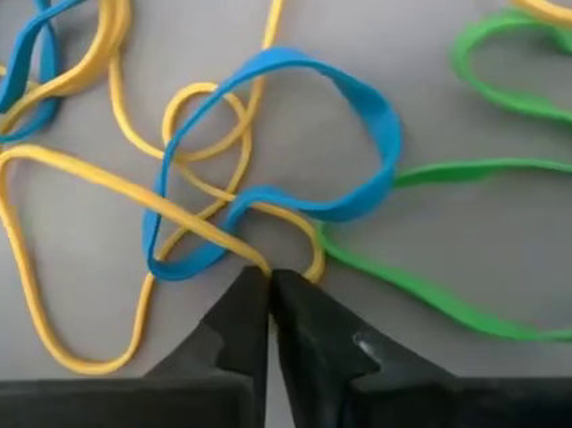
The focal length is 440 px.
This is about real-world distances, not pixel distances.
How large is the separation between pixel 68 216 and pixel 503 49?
0.10 metres

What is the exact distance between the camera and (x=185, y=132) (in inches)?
3.92

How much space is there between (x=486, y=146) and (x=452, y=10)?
0.03 m

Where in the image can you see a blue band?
(308, 128)

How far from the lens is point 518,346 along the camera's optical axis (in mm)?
103

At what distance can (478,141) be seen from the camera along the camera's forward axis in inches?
3.67

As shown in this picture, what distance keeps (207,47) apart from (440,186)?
58mm

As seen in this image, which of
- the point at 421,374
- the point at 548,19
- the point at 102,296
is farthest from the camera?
the point at 102,296

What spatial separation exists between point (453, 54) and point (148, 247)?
7.9 cm

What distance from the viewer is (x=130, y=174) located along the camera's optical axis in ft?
0.34

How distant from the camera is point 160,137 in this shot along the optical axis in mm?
101

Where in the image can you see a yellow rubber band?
(230, 243)

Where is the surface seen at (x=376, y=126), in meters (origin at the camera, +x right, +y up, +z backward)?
(0.019, 0.018, -0.095)

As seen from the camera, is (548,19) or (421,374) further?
(548,19)

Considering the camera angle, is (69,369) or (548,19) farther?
(69,369)

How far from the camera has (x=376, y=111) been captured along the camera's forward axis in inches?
3.67

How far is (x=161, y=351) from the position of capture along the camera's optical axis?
0.372 ft

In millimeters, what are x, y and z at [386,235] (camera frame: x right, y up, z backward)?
(22, -5, -100)

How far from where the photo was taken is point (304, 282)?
0.10 m
